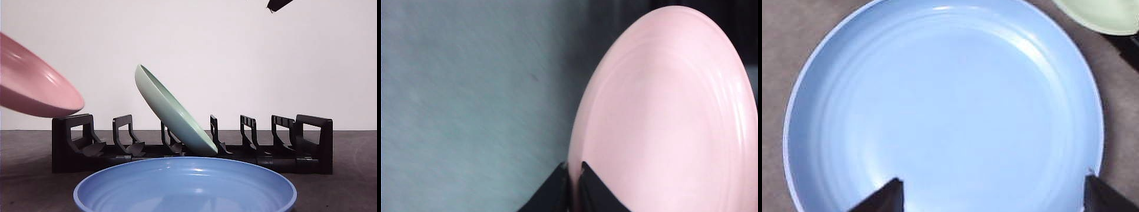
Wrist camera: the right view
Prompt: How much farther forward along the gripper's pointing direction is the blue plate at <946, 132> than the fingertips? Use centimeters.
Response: That'd be 17.8 centimetres.

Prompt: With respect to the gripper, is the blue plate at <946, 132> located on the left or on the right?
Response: I'm going with left.

